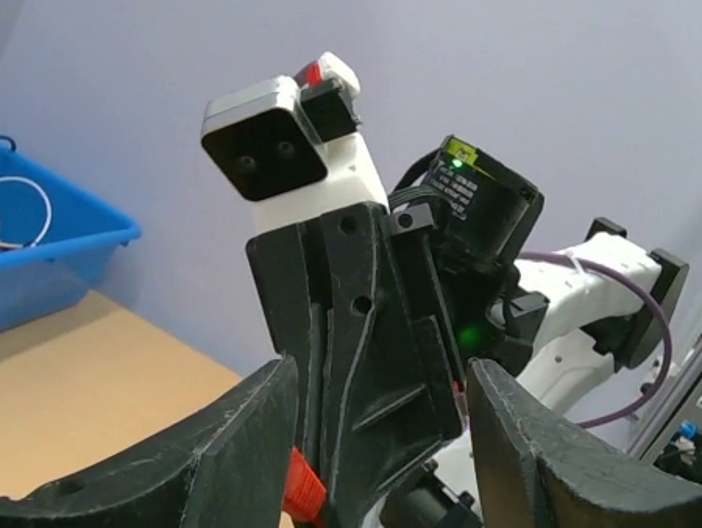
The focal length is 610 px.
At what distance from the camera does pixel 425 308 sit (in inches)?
9.64

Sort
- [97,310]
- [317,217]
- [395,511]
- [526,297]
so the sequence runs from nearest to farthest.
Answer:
[317,217] → [526,297] → [395,511] → [97,310]

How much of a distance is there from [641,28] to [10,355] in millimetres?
821

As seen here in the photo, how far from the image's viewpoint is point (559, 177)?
784mm

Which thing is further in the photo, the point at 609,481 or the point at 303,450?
the point at 303,450

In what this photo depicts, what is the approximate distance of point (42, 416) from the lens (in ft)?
1.97

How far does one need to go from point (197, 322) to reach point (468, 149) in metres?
0.66

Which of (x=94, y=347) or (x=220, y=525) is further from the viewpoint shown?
(x=94, y=347)

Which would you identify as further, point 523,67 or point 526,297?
point 523,67

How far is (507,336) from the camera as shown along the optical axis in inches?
13.72

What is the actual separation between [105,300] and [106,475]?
84.9 cm

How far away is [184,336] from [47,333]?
0.19m

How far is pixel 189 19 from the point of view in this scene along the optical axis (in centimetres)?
83.9

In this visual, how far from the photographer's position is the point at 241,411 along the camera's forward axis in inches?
4.13

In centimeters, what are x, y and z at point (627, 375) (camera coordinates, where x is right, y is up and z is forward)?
(37.2, -15.0, 78.3)

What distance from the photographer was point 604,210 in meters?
0.78

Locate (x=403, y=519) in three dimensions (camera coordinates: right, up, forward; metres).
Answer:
(0.045, -0.222, 0.517)

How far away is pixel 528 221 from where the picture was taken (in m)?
0.33

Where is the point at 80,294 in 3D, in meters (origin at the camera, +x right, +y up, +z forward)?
(-0.343, -0.040, 0.806)

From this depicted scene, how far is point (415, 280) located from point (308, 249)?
0.147 feet

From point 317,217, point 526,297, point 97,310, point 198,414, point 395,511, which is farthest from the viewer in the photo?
point 97,310

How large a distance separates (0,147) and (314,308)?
2.530 feet

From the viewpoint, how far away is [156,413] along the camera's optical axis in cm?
69.2
